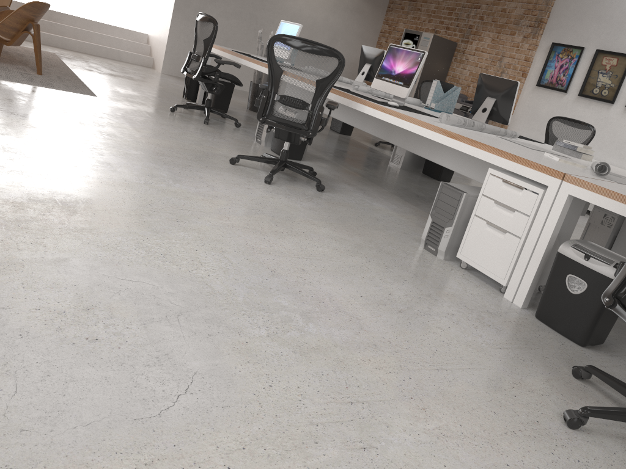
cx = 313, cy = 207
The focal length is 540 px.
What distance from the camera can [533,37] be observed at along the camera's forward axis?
819cm

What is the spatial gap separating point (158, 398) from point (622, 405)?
6.12 feet

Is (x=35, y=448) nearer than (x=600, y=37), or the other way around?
(x=35, y=448)

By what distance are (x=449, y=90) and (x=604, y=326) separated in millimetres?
3467

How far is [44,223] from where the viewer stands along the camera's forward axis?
2.38 m

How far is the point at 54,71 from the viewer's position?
247 inches

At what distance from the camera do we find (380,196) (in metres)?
4.68

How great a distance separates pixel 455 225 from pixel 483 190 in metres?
0.28

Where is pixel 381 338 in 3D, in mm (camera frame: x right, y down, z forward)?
(278, 535, 2212)

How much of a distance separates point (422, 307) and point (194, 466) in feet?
5.10

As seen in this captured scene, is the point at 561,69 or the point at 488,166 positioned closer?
the point at 488,166

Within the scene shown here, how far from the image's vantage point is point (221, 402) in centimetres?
157

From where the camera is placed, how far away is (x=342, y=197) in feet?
14.1

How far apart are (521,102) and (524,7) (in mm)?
1462

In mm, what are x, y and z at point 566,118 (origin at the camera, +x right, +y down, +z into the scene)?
(2904, -1013, 6205)

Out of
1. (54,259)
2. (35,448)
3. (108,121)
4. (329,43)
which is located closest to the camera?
(35,448)

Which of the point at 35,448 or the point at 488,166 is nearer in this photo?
the point at 35,448

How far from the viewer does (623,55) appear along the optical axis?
713cm

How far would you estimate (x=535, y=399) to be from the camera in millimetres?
2076

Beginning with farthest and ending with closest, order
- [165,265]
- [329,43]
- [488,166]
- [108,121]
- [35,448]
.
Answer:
[329,43], [108,121], [488,166], [165,265], [35,448]

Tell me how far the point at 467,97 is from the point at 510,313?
22.5 feet

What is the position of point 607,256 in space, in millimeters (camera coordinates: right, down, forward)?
(1438, 243, 2645)

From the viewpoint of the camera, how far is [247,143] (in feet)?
17.5
